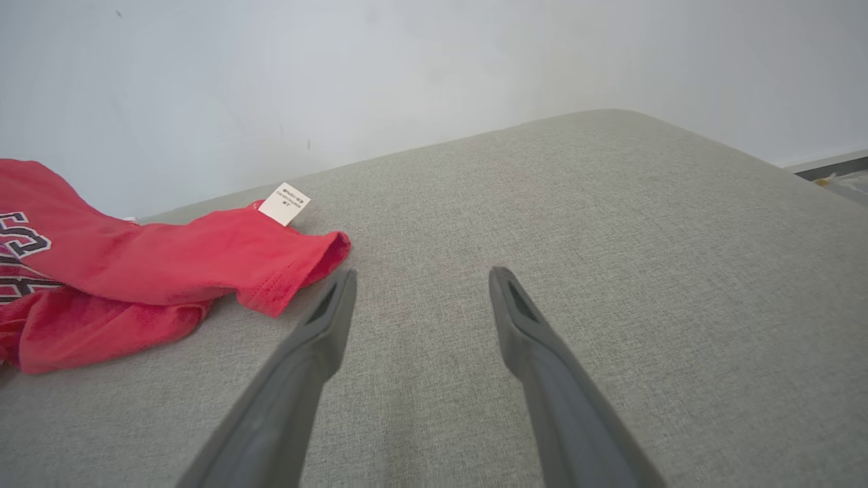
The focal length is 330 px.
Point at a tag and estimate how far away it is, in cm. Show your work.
Pixel: (287, 200)
Opposite edges: (271, 218), (297, 190)
Size in the image = √((297 − 271)² + (218 − 190)²) = 38 px
True size ≈ 3.0 cm
Distance from the camera = focal length × true size ÷ size in the image = 330 × 3.0 ÷ 38 = 26.1 cm
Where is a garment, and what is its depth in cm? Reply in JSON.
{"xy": [143, 273], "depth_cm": 20.7}
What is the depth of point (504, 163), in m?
0.333
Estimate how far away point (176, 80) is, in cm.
49.3
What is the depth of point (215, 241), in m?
0.230
